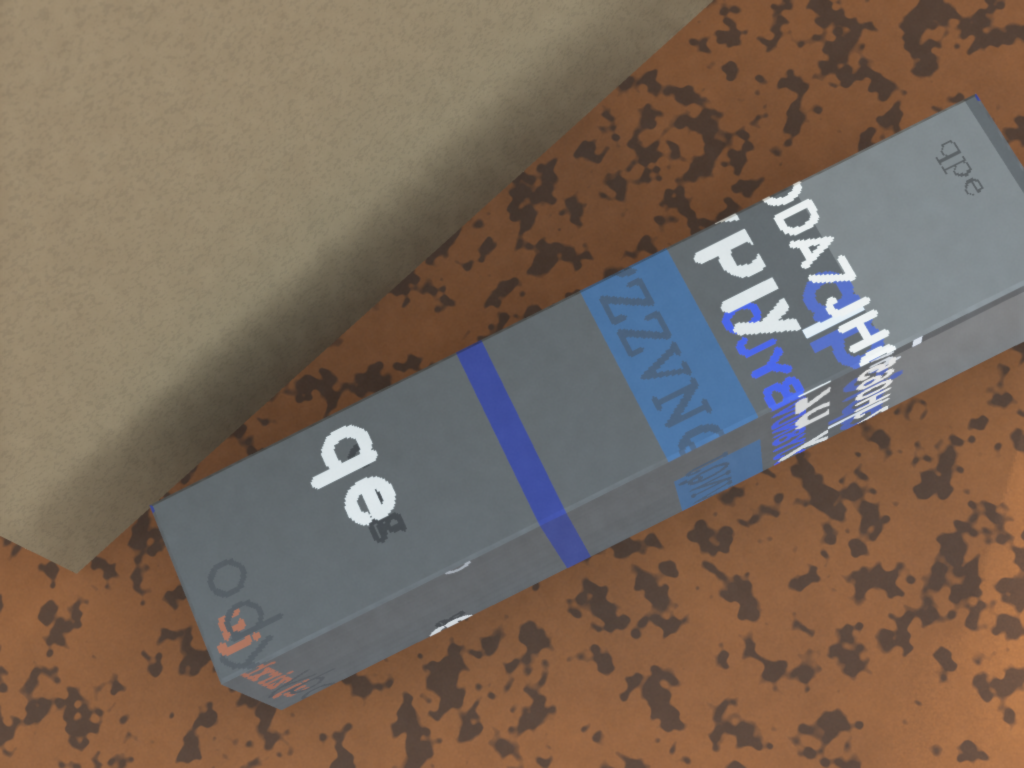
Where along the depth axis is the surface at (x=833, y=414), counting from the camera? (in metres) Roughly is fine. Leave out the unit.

0.37

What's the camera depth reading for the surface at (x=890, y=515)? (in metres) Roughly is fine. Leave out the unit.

0.38

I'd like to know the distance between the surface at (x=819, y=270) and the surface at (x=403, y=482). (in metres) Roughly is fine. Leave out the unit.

0.09

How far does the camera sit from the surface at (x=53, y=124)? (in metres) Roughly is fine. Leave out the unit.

0.28

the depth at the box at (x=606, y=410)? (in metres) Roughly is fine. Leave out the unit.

0.35

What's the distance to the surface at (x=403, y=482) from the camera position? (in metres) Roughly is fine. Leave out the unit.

0.35

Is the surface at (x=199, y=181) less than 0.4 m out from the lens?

yes

